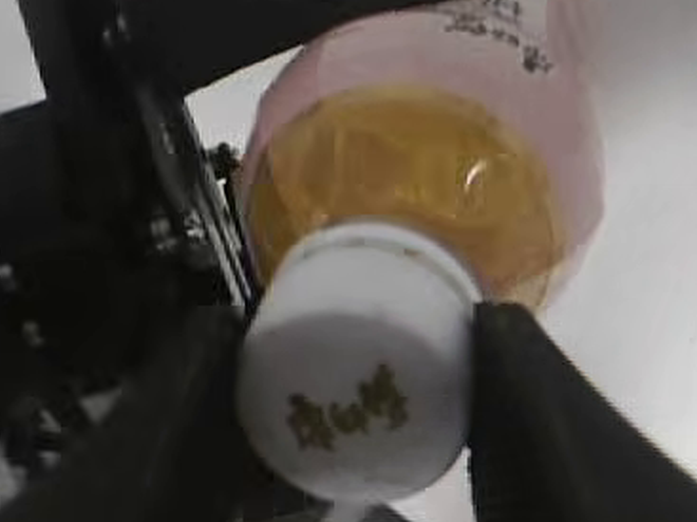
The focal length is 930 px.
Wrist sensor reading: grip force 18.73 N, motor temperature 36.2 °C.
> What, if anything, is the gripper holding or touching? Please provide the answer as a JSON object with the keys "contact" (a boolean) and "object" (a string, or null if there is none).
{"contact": true, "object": "bottle with a white cap"}
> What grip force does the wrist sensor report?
The wrist sensor reports a grip force of 18.73 N.
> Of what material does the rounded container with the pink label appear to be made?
The container appears to be made of clear plastic.
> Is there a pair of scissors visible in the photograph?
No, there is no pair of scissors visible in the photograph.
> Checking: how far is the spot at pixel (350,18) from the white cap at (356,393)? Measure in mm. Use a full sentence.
The white cap at (356,393) lies at a distance from the spot at pixel (350,18) of about 102 mm.
